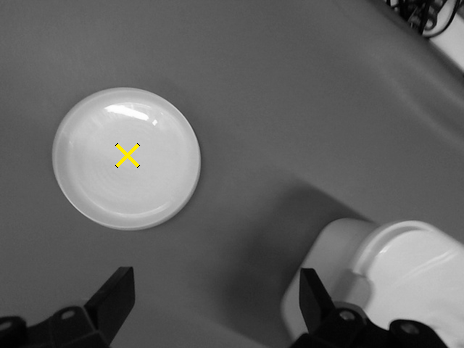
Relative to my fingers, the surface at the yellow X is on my left.
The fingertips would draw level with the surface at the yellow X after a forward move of 226 mm.
